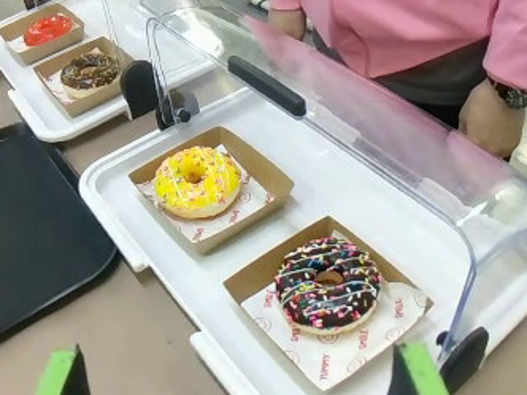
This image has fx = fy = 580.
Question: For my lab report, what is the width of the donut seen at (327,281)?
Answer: Approximately 89 mm

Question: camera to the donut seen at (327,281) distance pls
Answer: Approximately 485 mm

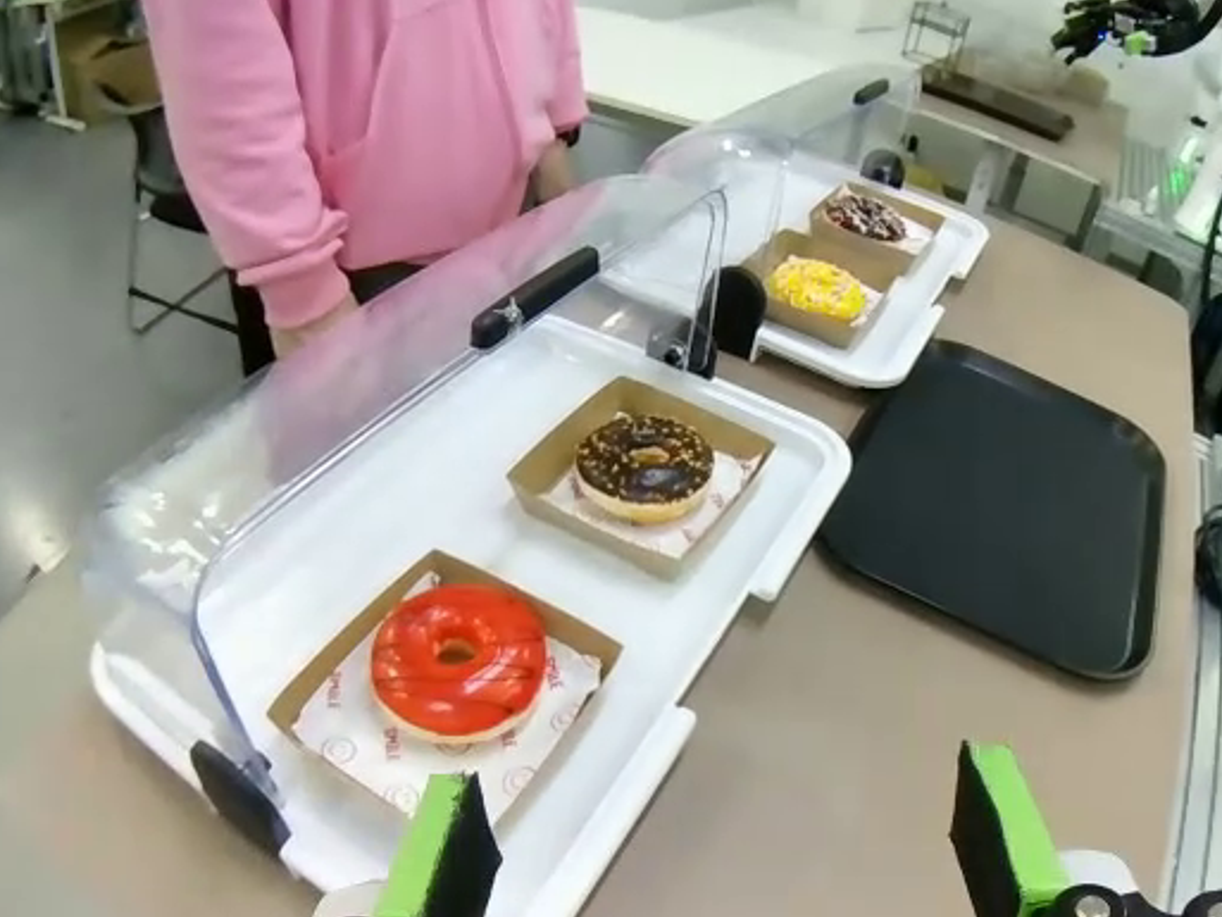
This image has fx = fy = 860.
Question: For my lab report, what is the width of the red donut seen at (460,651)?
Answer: Approximately 89 mm

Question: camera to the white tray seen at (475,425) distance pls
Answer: Approximately 608 mm

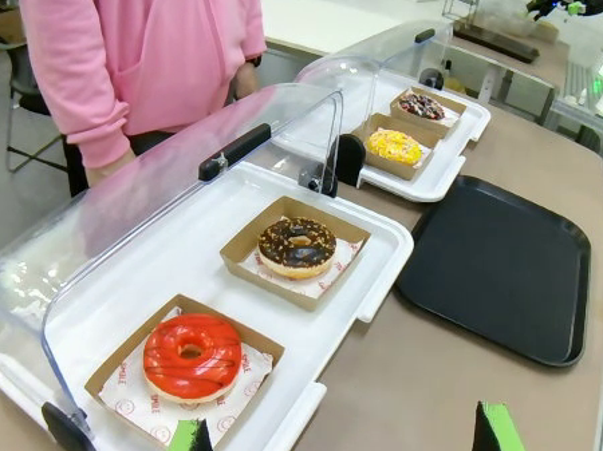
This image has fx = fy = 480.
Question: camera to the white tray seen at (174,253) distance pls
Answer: Approximately 563 mm

